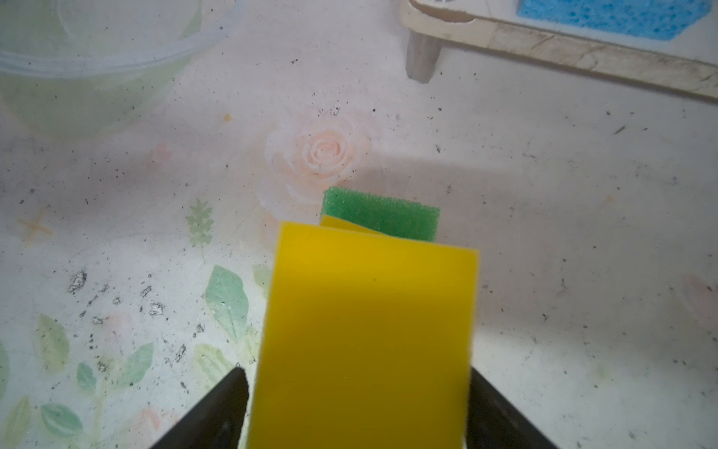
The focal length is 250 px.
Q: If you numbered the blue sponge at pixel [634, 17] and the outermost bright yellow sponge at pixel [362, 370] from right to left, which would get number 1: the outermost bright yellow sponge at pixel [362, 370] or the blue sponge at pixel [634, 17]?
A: the blue sponge
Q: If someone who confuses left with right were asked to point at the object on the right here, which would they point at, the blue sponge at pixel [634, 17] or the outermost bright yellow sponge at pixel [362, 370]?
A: the outermost bright yellow sponge
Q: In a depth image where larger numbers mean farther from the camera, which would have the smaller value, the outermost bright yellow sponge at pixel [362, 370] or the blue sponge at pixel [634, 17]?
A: the outermost bright yellow sponge
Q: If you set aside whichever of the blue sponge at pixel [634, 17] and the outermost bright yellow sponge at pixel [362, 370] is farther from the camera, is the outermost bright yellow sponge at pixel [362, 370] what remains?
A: yes
